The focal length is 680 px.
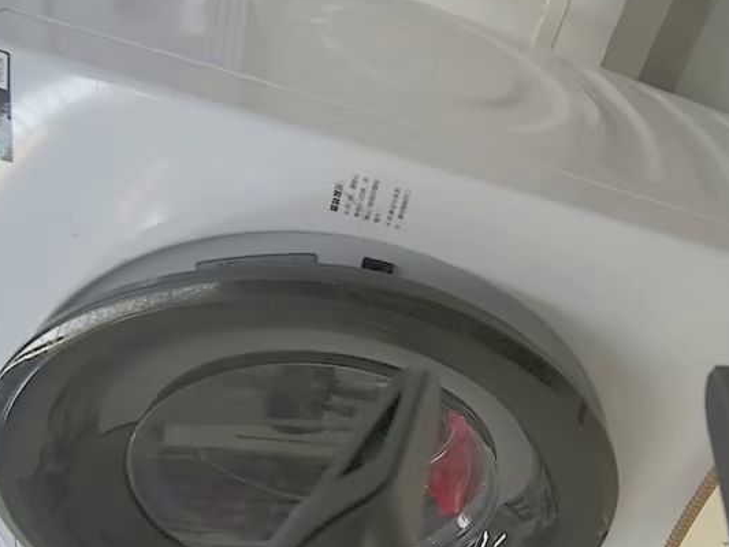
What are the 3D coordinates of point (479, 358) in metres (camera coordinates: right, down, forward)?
(0.074, 0.056, 0.442)

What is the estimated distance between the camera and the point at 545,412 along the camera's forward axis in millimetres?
466

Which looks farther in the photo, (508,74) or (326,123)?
(508,74)

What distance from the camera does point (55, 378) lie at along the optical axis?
1.601 feet

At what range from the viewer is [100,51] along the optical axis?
1.474 feet

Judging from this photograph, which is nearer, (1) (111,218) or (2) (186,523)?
(1) (111,218)

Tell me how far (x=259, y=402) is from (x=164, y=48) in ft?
0.858

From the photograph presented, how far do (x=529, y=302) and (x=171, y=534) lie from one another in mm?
390

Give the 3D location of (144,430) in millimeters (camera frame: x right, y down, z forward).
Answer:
(-164, 121, 564)

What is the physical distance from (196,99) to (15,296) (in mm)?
198

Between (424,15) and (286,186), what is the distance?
40.8 cm

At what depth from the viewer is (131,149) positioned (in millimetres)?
453

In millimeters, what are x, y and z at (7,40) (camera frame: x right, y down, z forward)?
(-188, -125, 433)

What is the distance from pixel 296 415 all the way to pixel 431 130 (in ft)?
0.861

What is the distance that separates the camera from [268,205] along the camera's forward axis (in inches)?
18.19

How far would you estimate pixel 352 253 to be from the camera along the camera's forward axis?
472 millimetres

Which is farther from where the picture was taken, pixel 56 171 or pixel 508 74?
pixel 508 74

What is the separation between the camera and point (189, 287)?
1.439ft

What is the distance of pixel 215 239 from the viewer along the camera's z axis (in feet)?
1.573

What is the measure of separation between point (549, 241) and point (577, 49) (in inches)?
41.29

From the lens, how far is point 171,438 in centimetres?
58.6
